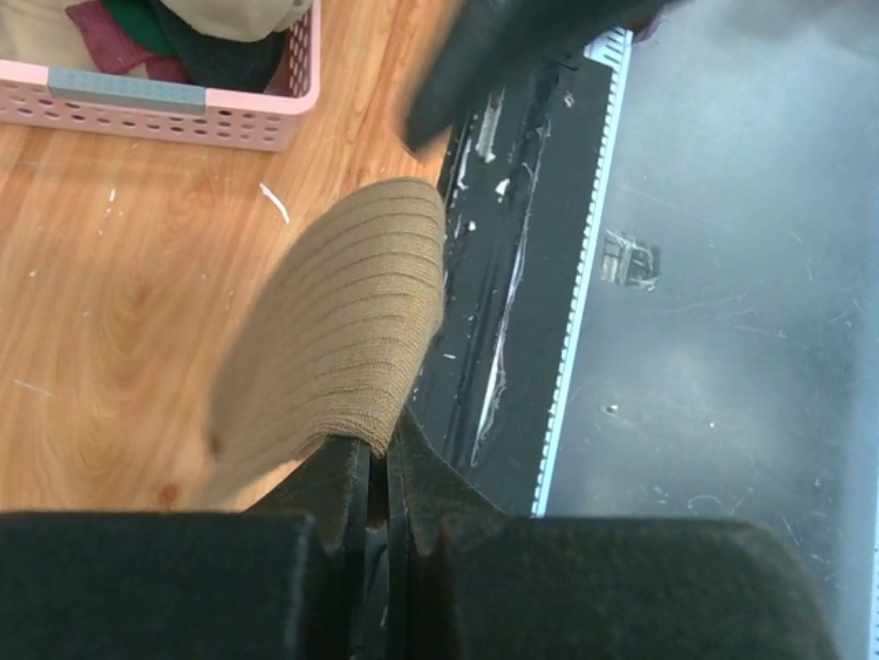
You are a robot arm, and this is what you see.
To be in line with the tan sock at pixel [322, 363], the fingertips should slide 12 millimetres left.
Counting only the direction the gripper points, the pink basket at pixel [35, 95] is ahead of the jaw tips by 238 millimetres.
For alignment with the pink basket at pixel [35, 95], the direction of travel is left.
